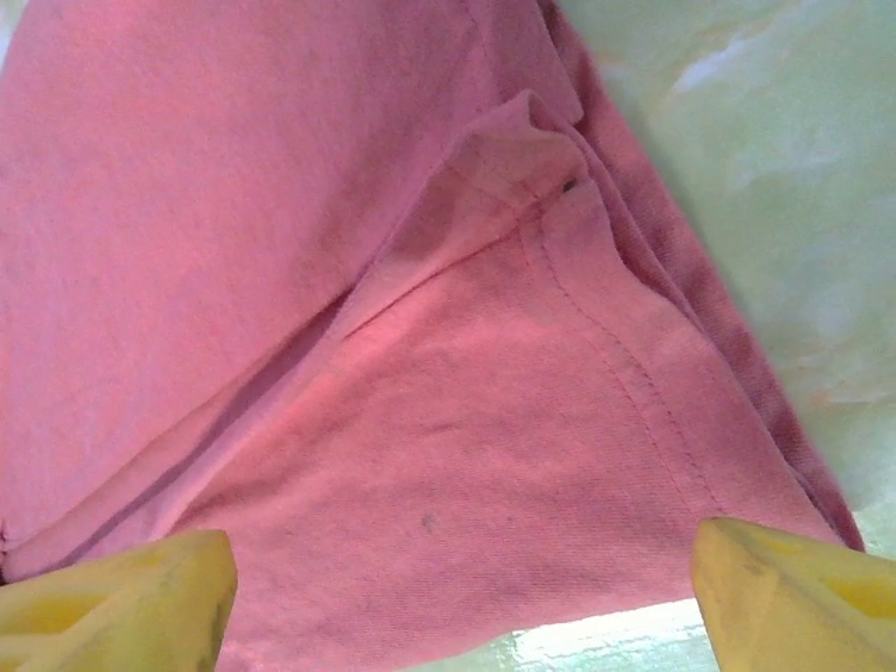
1. How far from the camera would you say the pink fabric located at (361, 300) is? Use a full sentence.
The pink fabric appears at a camera distance of 0.148 m.
2. Does the pink fabric appear on the left or right relative to the tool tip? Use a full sentence.
For alignment with the pink fabric, the direction of travel is left.
